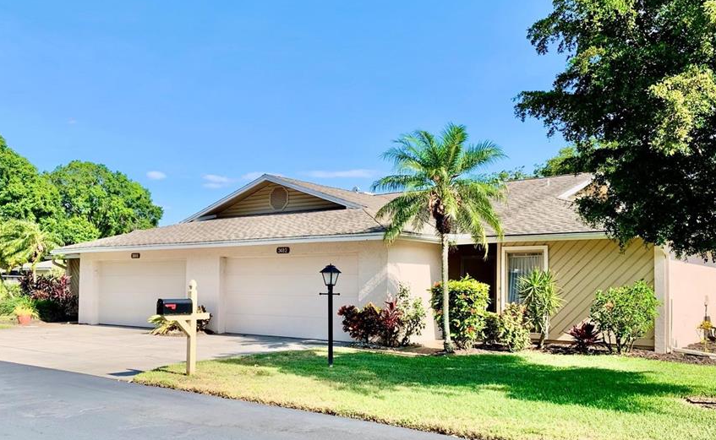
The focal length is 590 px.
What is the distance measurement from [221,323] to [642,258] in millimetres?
11594

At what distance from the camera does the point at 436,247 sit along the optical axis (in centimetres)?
1625

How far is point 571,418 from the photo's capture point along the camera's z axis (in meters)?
6.79

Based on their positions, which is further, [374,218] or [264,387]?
[374,218]

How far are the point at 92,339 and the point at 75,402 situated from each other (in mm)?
8893

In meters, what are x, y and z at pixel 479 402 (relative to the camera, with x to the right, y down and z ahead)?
(1.60, 2.39, 7.72)

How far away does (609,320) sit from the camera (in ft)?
41.2

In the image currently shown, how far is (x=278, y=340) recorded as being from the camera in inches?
617

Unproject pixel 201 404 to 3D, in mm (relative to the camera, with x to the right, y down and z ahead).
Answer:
(-2072, 2454, 7850)

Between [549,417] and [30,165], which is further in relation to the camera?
[30,165]

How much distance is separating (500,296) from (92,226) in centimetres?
3931

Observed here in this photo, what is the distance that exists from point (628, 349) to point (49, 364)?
1199 centimetres

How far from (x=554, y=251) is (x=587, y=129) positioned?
22.2 feet

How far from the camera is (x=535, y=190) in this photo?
18346 mm

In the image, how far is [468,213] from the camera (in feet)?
42.3

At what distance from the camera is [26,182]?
42.7m

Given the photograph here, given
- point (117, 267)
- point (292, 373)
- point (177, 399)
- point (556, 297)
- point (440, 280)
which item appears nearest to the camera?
point (177, 399)

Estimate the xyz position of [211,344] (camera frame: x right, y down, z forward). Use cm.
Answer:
(-365, 310, 1473)

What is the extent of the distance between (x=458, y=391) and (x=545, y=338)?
20.1 ft

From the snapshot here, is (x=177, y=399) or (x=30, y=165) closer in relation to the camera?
(x=177, y=399)

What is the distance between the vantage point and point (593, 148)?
316 inches

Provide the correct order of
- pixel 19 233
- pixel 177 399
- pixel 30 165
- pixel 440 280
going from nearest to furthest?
1. pixel 177 399
2. pixel 440 280
3. pixel 19 233
4. pixel 30 165

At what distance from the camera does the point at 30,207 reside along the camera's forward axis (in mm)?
41617
